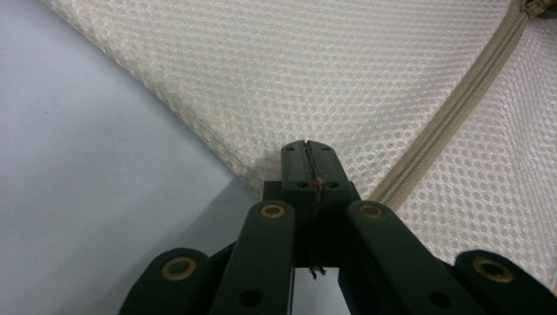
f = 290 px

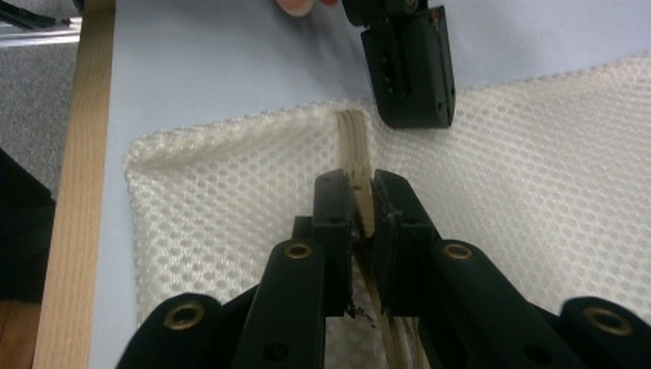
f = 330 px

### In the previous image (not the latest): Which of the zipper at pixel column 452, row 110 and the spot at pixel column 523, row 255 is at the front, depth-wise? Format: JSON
{"estimate": "spot at pixel column 523, row 255"}

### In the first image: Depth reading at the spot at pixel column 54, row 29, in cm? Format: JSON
{"estimate_cm": 11.0}

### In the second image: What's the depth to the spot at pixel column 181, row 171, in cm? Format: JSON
{"estimate_cm": 12.3}

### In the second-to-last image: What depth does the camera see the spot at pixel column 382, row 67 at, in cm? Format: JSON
{"estimate_cm": 14.1}

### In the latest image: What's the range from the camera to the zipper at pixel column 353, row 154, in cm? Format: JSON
{"estimate_cm": 11.1}

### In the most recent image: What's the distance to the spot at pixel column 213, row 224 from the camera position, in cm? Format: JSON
{"estimate_cm": 11.6}

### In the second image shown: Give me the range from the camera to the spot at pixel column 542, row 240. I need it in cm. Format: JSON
{"estimate_cm": 12.1}

